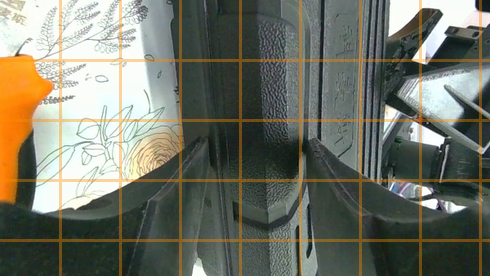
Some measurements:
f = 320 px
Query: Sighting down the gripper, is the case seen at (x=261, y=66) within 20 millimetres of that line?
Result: No.
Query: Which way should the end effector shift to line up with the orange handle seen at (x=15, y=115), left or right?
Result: left
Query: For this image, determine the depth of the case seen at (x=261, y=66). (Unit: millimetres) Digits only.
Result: 117
